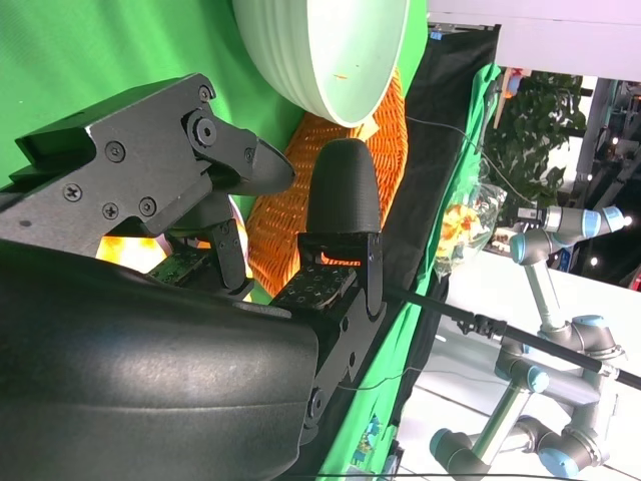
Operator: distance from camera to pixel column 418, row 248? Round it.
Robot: ~92 centimeters
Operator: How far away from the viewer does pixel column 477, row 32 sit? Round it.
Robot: ~108 centimeters
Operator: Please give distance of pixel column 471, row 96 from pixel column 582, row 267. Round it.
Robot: ~531 centimeters
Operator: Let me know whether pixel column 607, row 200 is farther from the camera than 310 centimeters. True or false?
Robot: True
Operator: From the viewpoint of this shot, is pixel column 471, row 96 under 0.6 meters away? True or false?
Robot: False
